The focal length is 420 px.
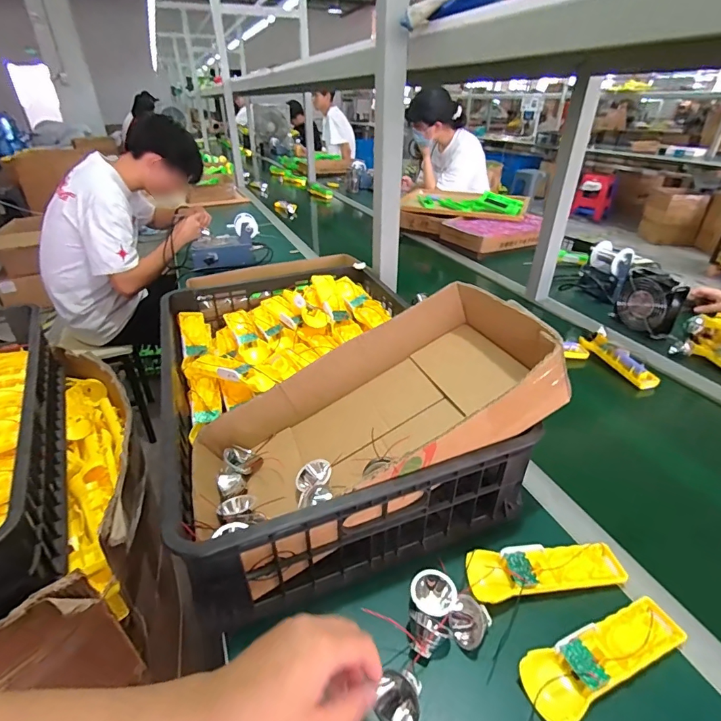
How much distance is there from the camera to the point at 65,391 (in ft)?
2.494

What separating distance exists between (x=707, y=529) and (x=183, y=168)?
1.936 m

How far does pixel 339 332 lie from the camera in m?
0.740

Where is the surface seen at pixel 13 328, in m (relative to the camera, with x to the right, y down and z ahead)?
(-0.634, -0.059, 0.759)

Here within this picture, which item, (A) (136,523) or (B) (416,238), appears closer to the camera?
(A) (136,523)

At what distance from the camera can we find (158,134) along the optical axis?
1.311m

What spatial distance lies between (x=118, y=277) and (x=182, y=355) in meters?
0.754

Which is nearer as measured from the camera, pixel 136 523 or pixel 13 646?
pixel 13 646

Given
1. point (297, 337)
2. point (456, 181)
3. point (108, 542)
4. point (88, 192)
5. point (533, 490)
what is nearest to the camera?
point (108, 542)

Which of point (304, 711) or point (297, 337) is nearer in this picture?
point (304, 711)

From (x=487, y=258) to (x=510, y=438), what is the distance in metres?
1.081

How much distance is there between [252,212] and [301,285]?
1151 millimetres

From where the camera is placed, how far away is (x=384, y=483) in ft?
1.312

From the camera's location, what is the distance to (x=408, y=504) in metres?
0.436

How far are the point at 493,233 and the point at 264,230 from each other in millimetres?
783

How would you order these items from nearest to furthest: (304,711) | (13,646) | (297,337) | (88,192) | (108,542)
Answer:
(304,711), (13,646), (108,542), (297,337), (88,192)

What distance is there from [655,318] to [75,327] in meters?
1.586

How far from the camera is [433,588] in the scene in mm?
421

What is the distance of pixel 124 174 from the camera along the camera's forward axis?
130.5cm

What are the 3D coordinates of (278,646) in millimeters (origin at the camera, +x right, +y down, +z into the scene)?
(-58, 203, 295)

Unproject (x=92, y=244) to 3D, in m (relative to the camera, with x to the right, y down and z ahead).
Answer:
(-0.788, -0.341, 1.221)

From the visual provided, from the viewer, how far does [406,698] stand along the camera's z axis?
1.176ft

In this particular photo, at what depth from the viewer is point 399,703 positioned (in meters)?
0.353
